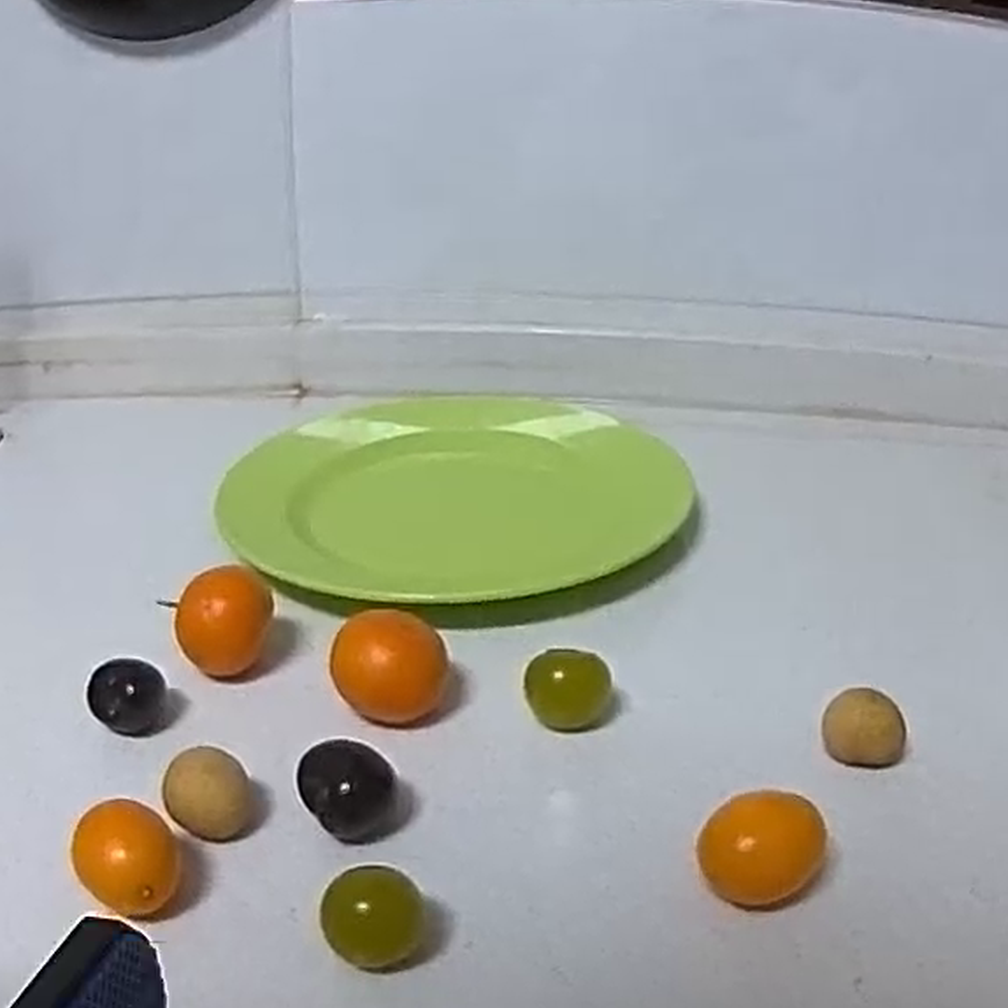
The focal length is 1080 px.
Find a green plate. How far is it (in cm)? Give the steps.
Position in the image: (429, 501)
Edges: (216, 501), (692, 501)
Span in pixels = 692 − 216 = 476 px
Actual span ≈ 21.7 cm
Depth = focal length × actual span ÷ span in pixels = 1080 × 21.7 ÷ 476 = 49.2 cm
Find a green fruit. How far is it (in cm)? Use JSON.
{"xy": [371, 914], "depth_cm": 25.9}
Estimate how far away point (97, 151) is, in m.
0.582
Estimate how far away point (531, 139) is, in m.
0.577
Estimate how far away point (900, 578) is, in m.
0.464
